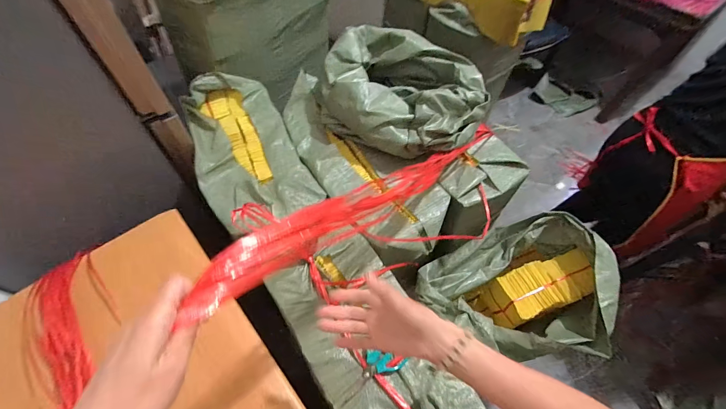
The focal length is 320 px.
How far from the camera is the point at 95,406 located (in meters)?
0.202

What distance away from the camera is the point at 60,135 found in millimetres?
850

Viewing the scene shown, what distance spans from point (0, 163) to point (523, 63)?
2.724m

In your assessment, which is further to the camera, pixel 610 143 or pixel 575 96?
pixel 575 96

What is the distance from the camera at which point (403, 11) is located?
1.430 meters

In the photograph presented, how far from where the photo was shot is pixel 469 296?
0.996 meters

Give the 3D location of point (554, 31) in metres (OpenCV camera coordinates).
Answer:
(1.218, -1.099, 2.043)

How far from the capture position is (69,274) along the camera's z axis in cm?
66.0

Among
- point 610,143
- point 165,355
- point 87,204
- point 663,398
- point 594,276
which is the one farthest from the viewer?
point 663,398

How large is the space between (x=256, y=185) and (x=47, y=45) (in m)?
0.632

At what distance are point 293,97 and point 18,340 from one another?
79.5 centimetres

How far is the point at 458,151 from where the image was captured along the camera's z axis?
0.845m

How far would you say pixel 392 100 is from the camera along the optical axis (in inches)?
32.93

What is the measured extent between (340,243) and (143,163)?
741 millimetres

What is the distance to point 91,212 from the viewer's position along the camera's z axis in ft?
3.011

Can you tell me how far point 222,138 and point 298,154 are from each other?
0.215 m

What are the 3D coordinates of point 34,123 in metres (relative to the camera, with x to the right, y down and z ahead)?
(-0.815, -0.201, 0.798)

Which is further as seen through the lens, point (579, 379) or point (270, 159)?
point (579, 379)

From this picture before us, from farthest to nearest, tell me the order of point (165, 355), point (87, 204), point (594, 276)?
point (87, 204) > point (594, 276) > point (165, 355)

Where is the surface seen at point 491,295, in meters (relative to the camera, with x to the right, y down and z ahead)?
(0.363, 0.256, 0.907)

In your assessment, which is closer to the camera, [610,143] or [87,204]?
[87,204]

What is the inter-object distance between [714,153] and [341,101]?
3.379 feet

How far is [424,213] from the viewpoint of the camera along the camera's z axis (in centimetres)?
78.5
